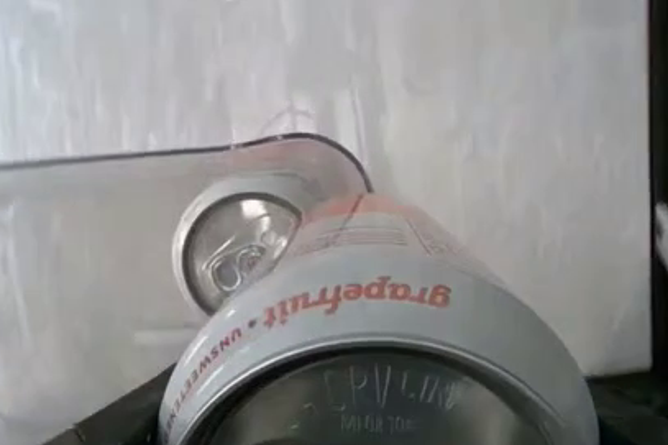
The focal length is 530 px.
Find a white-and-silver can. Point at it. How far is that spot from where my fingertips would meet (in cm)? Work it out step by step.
Where the fingertips would meet: pixel (368, 388), depth ≈ 11.0 cm
White-and-silver can: pixel (378, 437), depth ≈ 7.2 cm
Forward = object depth - fingertip depth = 7.2 - 11.0 = -3.8 cm
Right of the fingertips ≈ -0.2 cm
Down from the fingertips ≈ 0.0 cm
Distance = sqrt(forward^2 + right^2 + down^2) = sqrt((-3.8)^2 + (-0.2)^2 + 0.0^2) = 3.8 cm
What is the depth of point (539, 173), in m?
0.34
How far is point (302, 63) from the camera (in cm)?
31.2
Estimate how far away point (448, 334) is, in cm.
6.8
